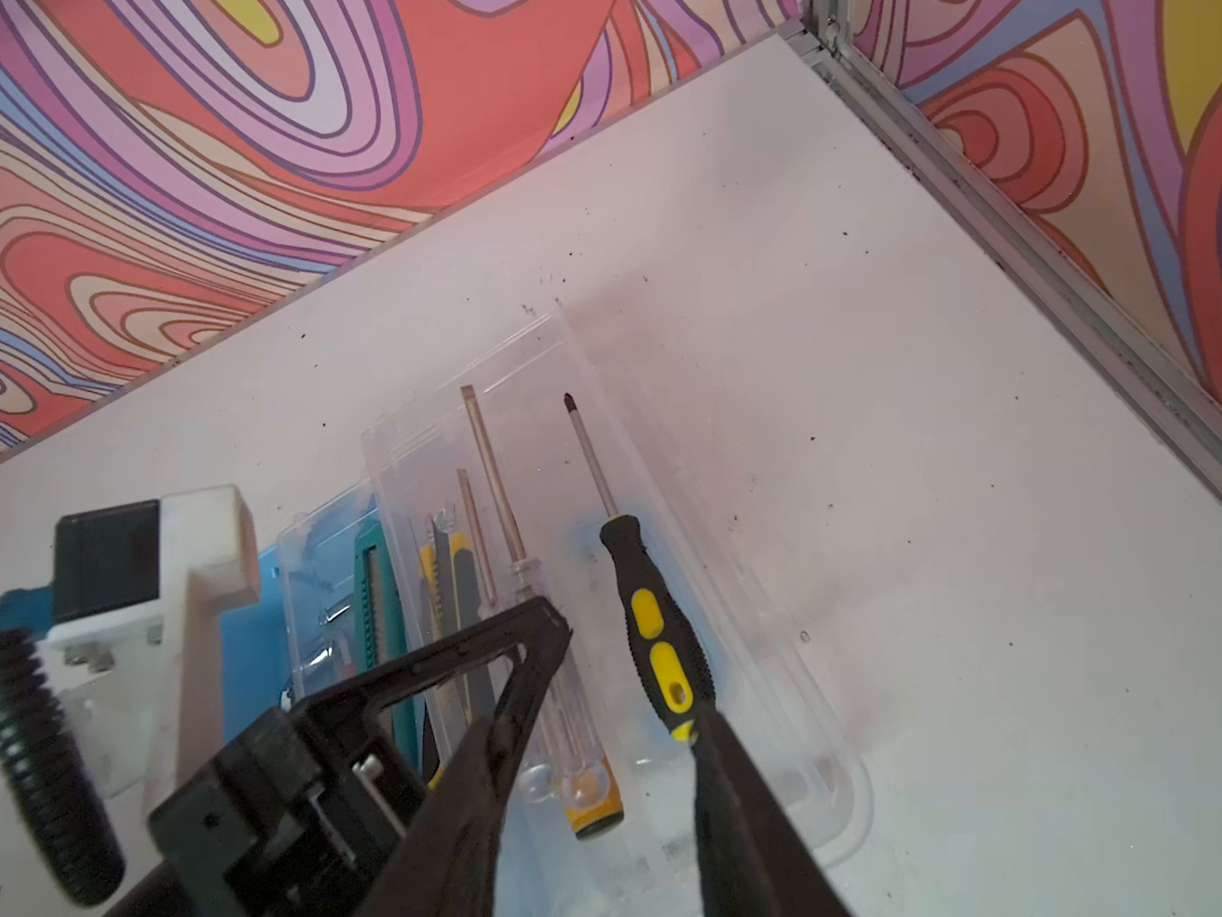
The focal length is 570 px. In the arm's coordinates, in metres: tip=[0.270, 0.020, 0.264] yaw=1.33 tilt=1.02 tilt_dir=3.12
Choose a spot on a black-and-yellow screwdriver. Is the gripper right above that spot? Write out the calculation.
Black-and-yellow screwdriver: at (673, 669)
Where the gripper would land: (737, 754)
Offset right in the picture ≈ -0.007 m
Offset up in the picture ≈ 0.025 m
Picture right, in the arm's axes = (cos(yaw), sin(yaw)) = (cos(1.33), sin(1.33)) = (0.238, 0.971)
Picture up, in the arm's axes = (-sin(yaw), cos(yaw)) = (-0.971, 0.238)
Move = offset right * picture right + offset up * picture up = -0.007 * (0.238, 0.971) + 0.025 * (-0.971, 0.238) = (-0.026, -0.001) m
Target = tip + move = (0.270, 0.020) + (-0.026, -0.001) = (0.244, 0.019) m
Length of the move = sqrt((-0.026)^2 + (-0.001)^2) = 0.026 m
Lined up (within 0.02 m)? 0.026 >= 0.02, so no
